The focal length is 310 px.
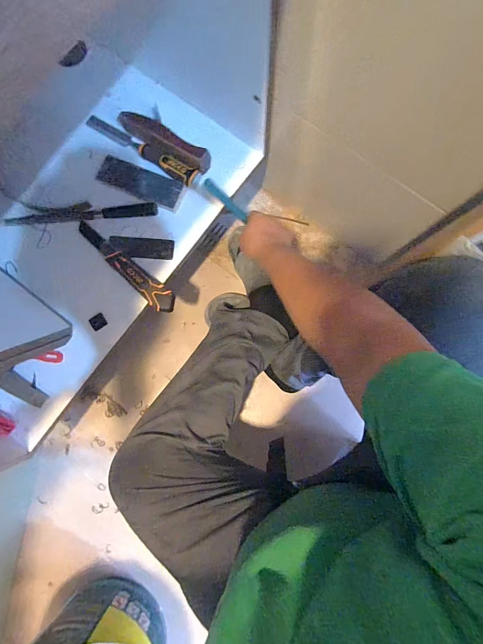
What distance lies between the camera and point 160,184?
0.623 metres

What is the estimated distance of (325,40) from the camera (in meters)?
0.390

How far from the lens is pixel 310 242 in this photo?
0.786 meters

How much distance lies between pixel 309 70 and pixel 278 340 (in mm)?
436

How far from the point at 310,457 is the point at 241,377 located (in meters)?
0.281

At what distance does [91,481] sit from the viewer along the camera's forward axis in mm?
766

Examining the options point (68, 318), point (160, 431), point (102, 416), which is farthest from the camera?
point (102, 416)

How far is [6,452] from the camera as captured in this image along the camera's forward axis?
0.582 meters

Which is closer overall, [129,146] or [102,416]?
[129,146]

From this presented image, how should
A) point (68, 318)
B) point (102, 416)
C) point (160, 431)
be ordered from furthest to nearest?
point (102, 416)
point (68, 318)
point (160, 431)

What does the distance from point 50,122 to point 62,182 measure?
0.154 metres

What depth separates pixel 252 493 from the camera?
1.542ft

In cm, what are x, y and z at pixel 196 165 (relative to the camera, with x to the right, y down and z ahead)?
(-8.9, -30.9, 61.0)

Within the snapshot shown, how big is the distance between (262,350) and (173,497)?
307 mm

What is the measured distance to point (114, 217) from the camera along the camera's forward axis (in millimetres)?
630

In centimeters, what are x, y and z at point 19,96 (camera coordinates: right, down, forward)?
(-45.4, -46.2, 62.9)

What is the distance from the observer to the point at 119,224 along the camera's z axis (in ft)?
2.084

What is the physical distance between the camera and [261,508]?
43.2 centimetres

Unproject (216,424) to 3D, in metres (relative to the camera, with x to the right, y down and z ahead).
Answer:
(-0.046, 0.186, 0.558)

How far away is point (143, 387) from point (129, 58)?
779 mm

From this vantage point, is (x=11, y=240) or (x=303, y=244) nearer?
(x=11, y=240)

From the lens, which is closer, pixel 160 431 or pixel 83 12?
pixel 160 431

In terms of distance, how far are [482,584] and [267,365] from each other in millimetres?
513
